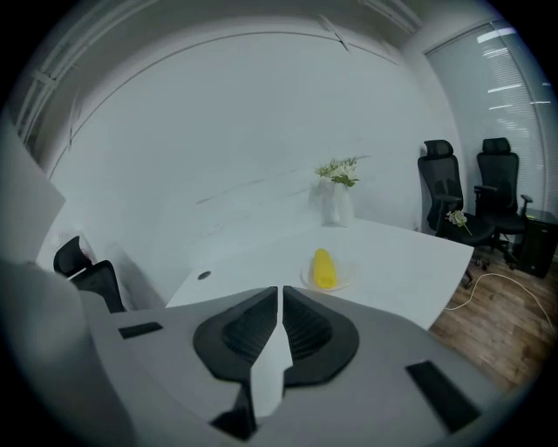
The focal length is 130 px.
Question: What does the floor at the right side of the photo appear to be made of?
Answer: Wood or wood-effect planks

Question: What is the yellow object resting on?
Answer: A pale round plate

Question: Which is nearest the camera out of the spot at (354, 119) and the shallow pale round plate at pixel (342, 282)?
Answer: When the spot at (354, 119) and the shallow pale round plate at pixel (342, 282) are compared by distance to the camera, the closer is the shallow pale round plate at pixel (342, 282).

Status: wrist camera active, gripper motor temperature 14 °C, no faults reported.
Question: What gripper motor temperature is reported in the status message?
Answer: The reported gripper motor temperature is 14 °C.

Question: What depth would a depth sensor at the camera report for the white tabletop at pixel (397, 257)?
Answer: In camera coordinates, the white tabletop at pixel (397, 257) has a depth of 296 millimeters.

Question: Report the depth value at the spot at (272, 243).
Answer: The spot at (272, 243) lies at roughly 716 millimeters from the camera.

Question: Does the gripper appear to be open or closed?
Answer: The gripper appears to be almost closed, with only a narrow gap between its fingers.

